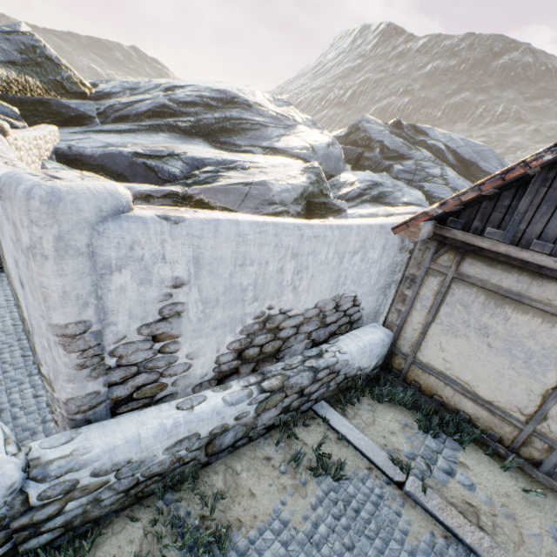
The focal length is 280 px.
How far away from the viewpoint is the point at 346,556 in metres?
2.95

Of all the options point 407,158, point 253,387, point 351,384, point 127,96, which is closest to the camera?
point 253,387

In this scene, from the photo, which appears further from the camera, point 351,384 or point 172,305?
point 351,384

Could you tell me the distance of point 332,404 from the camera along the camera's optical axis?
187 inches

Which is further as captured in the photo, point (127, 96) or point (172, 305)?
point (127, 96)

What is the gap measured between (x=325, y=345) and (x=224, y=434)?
207 centimetres

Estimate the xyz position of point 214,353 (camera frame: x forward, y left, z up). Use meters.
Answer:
(3.45, 0.79, -0.93)

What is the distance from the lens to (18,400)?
3.85 m

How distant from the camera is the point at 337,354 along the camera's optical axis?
4480 millimetres

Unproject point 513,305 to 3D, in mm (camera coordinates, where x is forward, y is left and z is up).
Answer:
(3975, -3347, -379)

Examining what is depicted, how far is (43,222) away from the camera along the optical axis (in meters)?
1.88

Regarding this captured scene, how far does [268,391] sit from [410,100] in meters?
96.8

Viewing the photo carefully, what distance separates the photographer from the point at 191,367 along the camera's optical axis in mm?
3326

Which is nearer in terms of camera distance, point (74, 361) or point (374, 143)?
point (74, 361)

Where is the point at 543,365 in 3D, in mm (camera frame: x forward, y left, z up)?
(3869, -3682, -1203)

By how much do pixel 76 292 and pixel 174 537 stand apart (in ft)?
8.75

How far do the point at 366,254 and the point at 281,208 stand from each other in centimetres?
292

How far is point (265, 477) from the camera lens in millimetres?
3512

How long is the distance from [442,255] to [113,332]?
4.65 metres

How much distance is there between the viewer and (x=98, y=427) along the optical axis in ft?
8.96

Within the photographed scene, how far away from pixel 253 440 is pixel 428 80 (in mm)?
103972

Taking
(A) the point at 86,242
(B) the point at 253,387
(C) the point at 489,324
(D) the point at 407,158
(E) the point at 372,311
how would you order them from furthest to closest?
(D) the point at 407,158
(E) the point at 372,311
(C) the point at 489,324
(B) the point at 253,387
(A) the point at 86,242

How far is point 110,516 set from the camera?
9.49 feet
